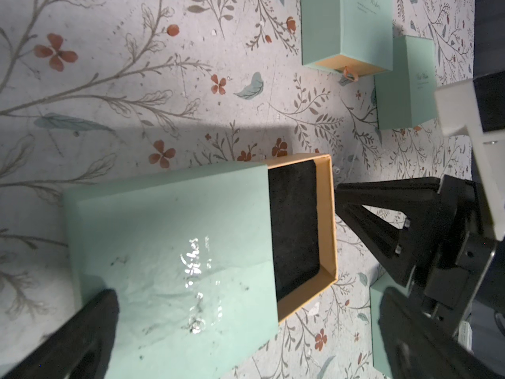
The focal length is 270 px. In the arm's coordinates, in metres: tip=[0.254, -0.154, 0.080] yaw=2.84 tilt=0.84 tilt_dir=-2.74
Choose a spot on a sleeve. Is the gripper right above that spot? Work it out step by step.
Sleeve: pixel (171, 244)
Where the gripper would land: (211, 281)
Error right in the picture ≈ -0.018 m
Error up in the picture ≈ 0.018 m
Picture right, in the arm's axes = (cos(yaw), sin(yaw)) = (cos(2.84), sin(2.84)) = (-0.955, 0.297)
Picture up, in the arm's axes = (-sin(yaw), cos(yaw)) = (-0.297, -0.955)
Move = error right * picture right + error up * picture up = -0.018 * (-0.955, 0.297) + 0.018 * (-0.297, -0.955) = (0.012, -0.023) m
Goal = tip + move = (0.254, -0.154) + (0.012, -0.023) = (0.266, -0.177) m
Distance to move = sqrt(0.012^2 + (-0.023)^2) = 0.026 m
Lined up (within 0.02 m)? 0.026 >= 0.02, so no
